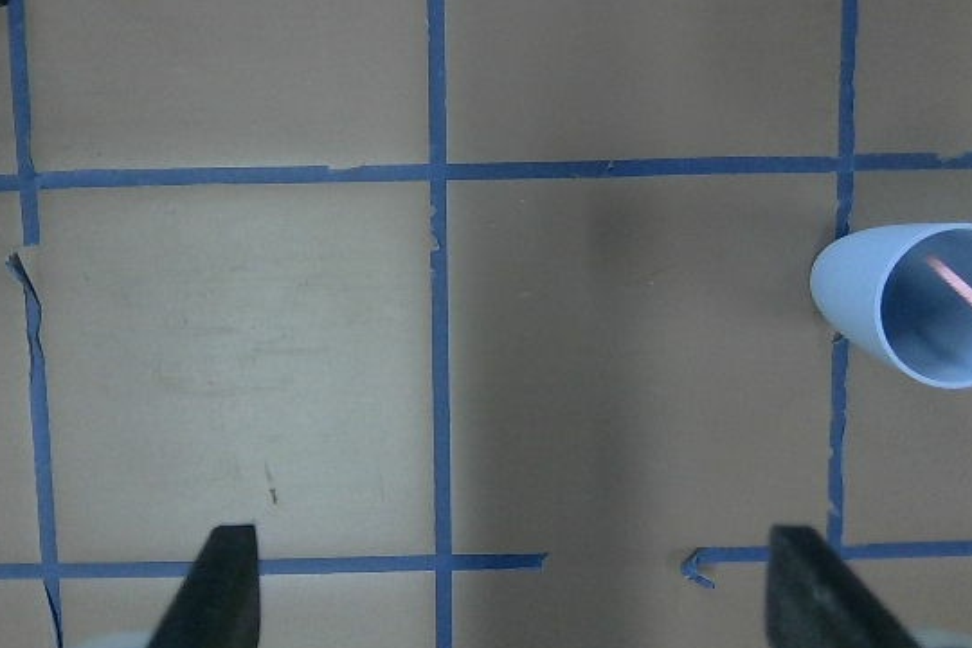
To face the cup near 875,287 head-on, the hand should translate 20.3 centimetres to the right and 1.0 centimetres up.
